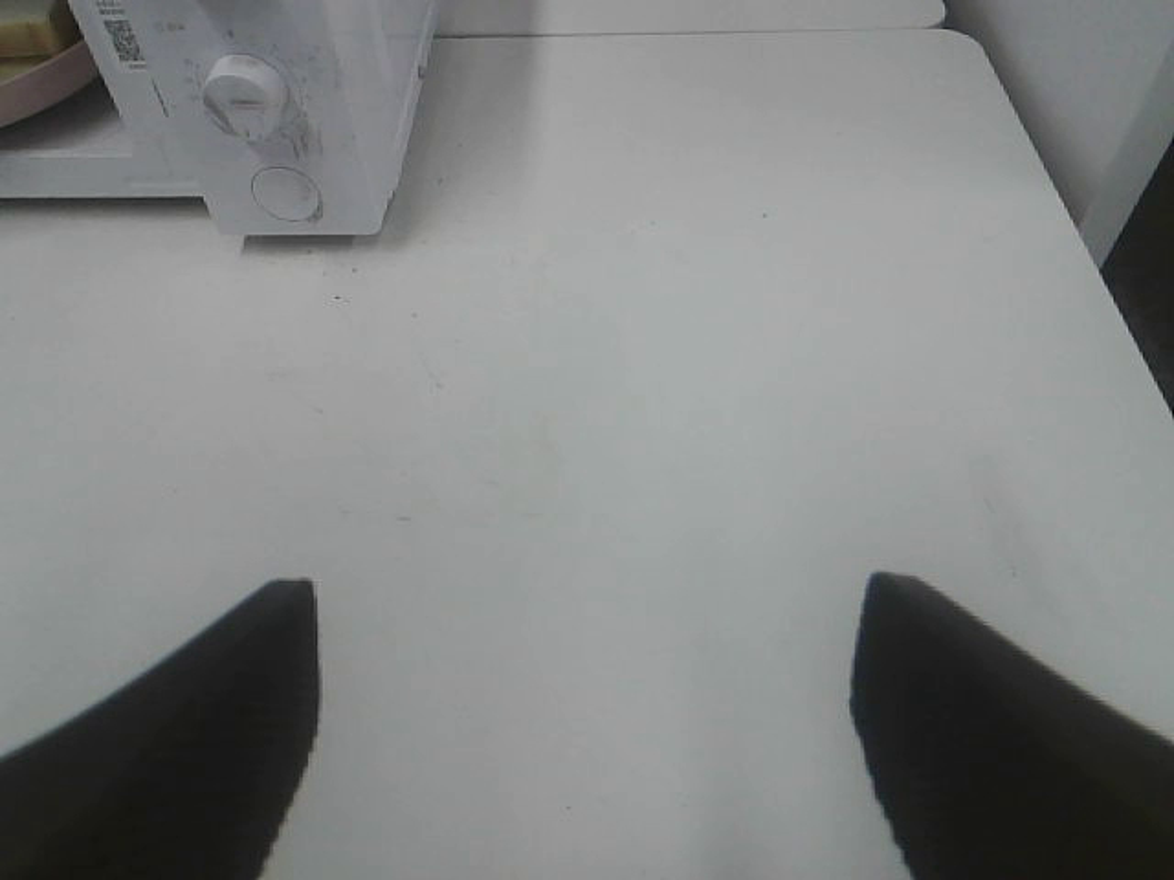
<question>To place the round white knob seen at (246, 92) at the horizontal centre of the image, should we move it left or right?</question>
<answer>right</answer>
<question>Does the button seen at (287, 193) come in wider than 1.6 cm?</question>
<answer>Yes.</answer>
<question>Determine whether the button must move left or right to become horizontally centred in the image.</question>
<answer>right</answer>
